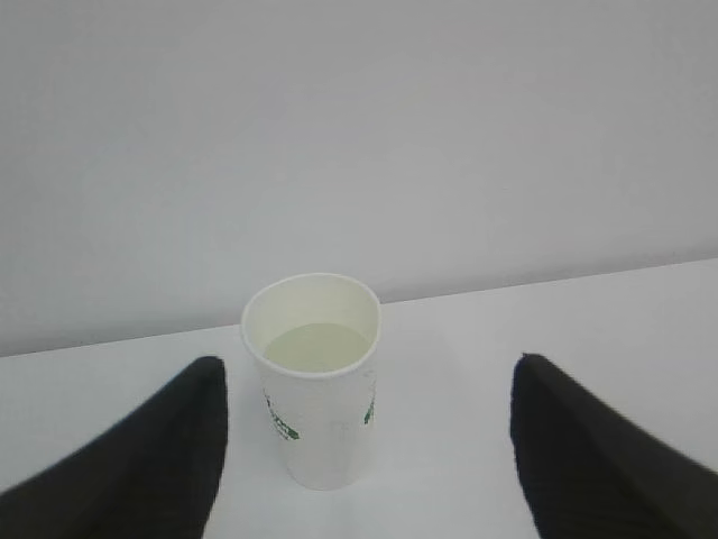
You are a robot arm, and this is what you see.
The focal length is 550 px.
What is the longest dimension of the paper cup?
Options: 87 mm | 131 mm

131 mm

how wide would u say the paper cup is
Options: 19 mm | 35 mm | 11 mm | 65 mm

65 mm

